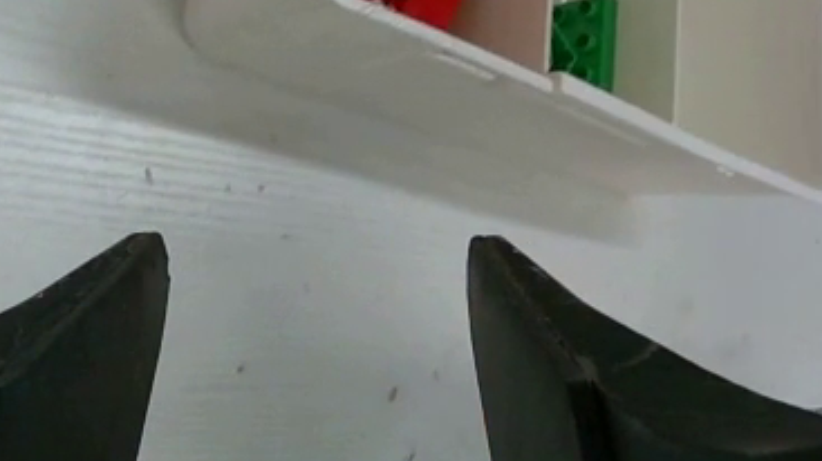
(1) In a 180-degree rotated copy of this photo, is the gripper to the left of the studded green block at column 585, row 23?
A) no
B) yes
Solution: A
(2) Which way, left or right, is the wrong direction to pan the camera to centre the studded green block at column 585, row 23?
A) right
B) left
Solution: B
